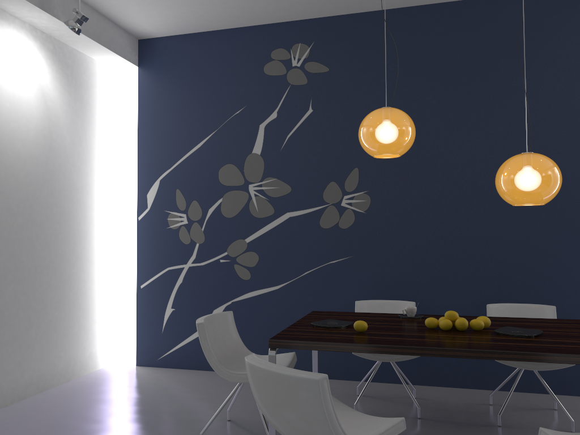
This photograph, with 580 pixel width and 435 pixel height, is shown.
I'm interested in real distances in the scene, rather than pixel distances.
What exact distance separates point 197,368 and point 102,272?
141cm

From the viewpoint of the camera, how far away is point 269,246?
16.3ft

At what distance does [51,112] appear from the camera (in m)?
4.57

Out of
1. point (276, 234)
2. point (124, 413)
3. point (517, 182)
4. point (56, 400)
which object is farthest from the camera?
point (276, 234)

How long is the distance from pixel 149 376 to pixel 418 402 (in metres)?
2.55

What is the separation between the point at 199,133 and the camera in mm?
5215

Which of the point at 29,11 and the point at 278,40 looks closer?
the point at 29,11

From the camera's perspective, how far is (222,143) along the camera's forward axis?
16.9 ft

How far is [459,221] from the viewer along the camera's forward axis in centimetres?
451

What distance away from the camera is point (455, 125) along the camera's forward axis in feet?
14.9

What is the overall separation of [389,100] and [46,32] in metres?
3.19

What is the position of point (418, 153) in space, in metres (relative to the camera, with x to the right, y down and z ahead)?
(1.19, -0.59, 4.63)

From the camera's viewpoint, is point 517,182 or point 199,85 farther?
point 199,85

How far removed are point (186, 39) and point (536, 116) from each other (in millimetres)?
3509

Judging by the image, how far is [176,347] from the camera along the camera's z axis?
519 centimetres

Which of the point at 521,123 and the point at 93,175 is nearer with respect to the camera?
the point at 521,123

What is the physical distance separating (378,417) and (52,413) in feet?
9.05

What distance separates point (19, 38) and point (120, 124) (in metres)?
1.51

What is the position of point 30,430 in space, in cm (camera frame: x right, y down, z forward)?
(-182, 150, 353)

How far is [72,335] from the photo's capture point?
4.80m

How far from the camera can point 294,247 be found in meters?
4.90

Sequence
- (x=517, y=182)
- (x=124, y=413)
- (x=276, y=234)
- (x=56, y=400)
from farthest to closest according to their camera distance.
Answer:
(x=276, y=234) > (x=56, y=400) > (x=124, y=413) > (x=517, y=182)

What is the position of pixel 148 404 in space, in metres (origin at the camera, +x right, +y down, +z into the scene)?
(-1.15, 1.52, 4.08)
